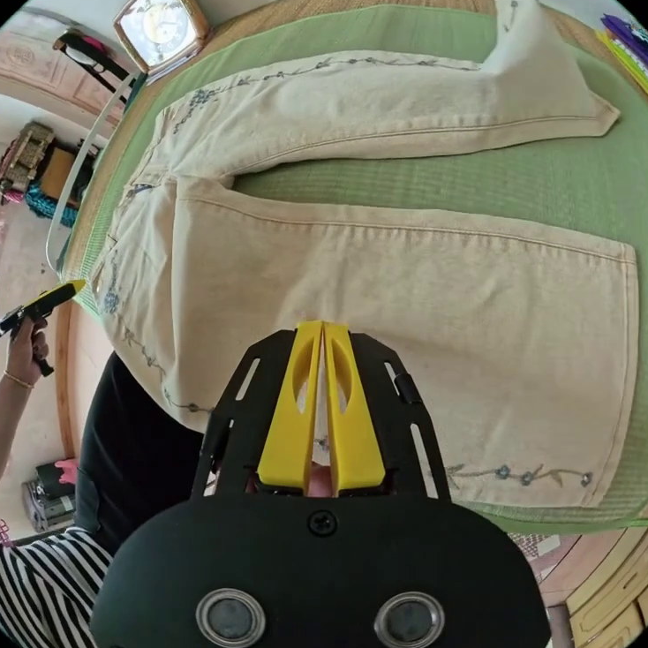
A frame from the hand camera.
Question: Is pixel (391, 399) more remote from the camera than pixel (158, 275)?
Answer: no

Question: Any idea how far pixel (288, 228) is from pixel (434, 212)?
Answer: 12.0 cm

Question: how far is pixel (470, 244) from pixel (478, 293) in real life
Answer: 3.7 cm

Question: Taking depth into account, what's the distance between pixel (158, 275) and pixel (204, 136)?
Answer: 21.1 cm

